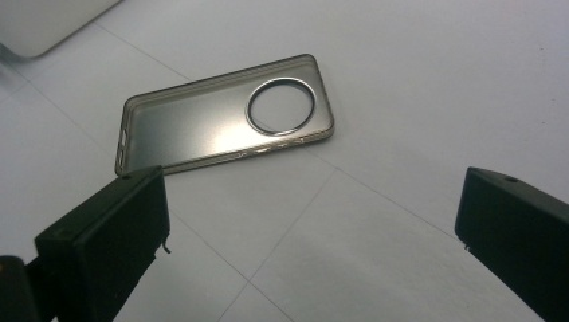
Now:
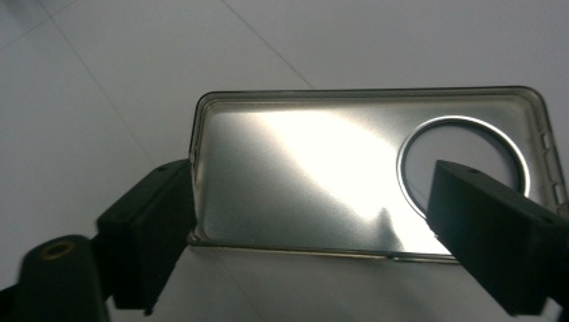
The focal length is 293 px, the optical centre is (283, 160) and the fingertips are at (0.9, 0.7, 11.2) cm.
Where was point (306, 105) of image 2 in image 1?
[190, 92]
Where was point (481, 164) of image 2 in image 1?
[296, 102]
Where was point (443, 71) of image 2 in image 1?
[268, 59]
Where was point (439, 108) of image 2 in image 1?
[266, 77]
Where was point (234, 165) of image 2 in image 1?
[151, 134]
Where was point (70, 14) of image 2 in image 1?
[42, 77]
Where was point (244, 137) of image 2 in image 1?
[156, 117]
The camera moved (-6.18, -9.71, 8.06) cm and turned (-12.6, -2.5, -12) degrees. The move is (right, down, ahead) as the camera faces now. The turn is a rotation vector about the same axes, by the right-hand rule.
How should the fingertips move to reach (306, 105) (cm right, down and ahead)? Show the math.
In image 1: (190, 92)
Lens distortion: small
Without the rotation = (190, 92) rotated by (12.6, 2.5, 12) degrees = (221, 2)
Parallax in y = 2 − 105 = -103 px
Pixels from centre = 2 − 160 = -158 px
Depth = (focal length × move down − pixels from centre × move ahead) ÷ parallax = (293 × (-9.71) − (-158) × 8.06) ÷ (-103) = (-2845.03 − (-1273.48)) ÷ (-103) = -1571.55 ÷ (-103) = 15.3 cm
Right of the camera = (x − centre x) × depth ÷ focal length = (306 − 283) × 15.3 ÷ 293 = 1.2 cm
Down from the camera = (y − centre y) × depth ÷ focal length = (105 − 160) × 15.3 ÷ 293 = -2.9 cm
From the fingertips = (right, down, depth) − fingertips = (1.2, -2.9, 15.3) − (0.9, 0.7, 11.2) = (0.3, -3.6, 4.1) cm
Between the fingers? no
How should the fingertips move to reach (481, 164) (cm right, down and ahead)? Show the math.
In image 1: (296, 102)
Lens distortion: small
Without the rotation = (296, 102) rotated by (12.6, 2.5, 12) degrees = (330, 37)
Parallax in x = 330 − 481 = -151 px
Pixels from centre = 330 − 283 = 47 px
Depth = (focal length × move right − pixels from centre × move ahead) ÷ parallax = (293 × (-6.18) − 47 × 8.06) ÷ (-151) = (-1810.74 − 378.82) ÷ (-151) = -2189.56 ÷ (-151) = 14.5 cm
Right of the camera = (x − centre x) × depth ÷ focal length = (481 − 283) × 14.5 ÷ 293 = 9.8 cm
Down from the camera = (y − centre y) × depth ÷ focal length = (164 − 160) × 14.5 ÷ 293 = 0.2 cm
From the fingertips = (right, down, depth) − fingertips = (9.8, 0.2, 14.5) − (0.9, 0.7, 11.2) = (8.9, -0.5, 3.3) cm
Between the fingers? no
